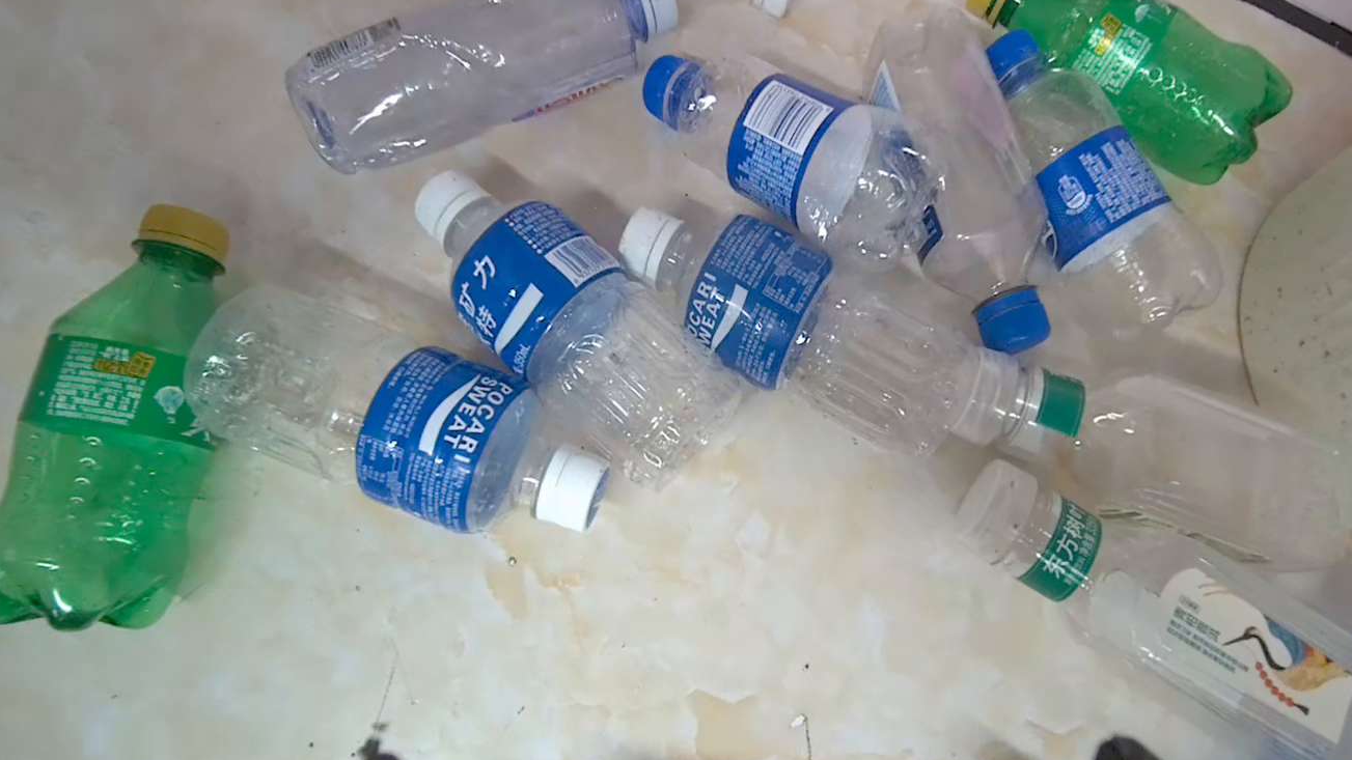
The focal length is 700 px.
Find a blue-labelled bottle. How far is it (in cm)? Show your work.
Position in the image: (312, 386)
Opposite edges: (195, 343), (601, 498)
Span in the image = sqrt((601 - 195)^2 + (498 - 343)^2) = 435 px
True span ≈ 17.3 cm
Distance = focal length * true span / span in the image = 700 * 17.3 / 435 = 27.8 cm
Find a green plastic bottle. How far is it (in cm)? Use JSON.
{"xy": [84, 541], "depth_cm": 25.7}
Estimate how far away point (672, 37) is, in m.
0.389
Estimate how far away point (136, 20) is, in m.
0.365
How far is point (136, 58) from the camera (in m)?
0.360
